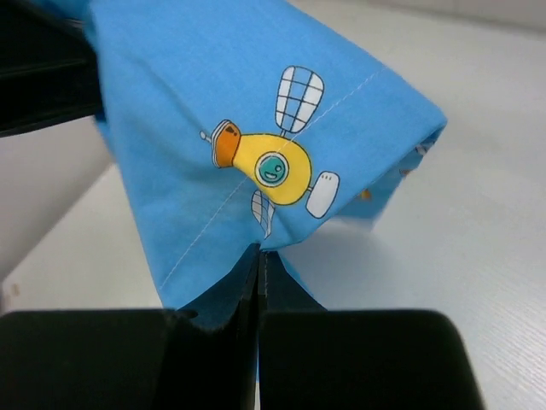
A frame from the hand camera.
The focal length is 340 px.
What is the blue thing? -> A piece of cloth with a cartoon print
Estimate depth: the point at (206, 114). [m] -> 0.122
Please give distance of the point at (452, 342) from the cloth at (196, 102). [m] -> 0.114
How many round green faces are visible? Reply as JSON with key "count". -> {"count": 1}
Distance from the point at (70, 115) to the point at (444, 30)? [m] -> 0.438
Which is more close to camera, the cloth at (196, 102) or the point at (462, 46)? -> cloth at (196, 102)
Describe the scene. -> A black gripper holds a folded blue cloth above a pale surface. The cloth has a yellow, orange and white cartoon aircraft printed on it, and a line of stitching runs across it. Another dark object, partly out of view, is at the upper left, against the cloth.
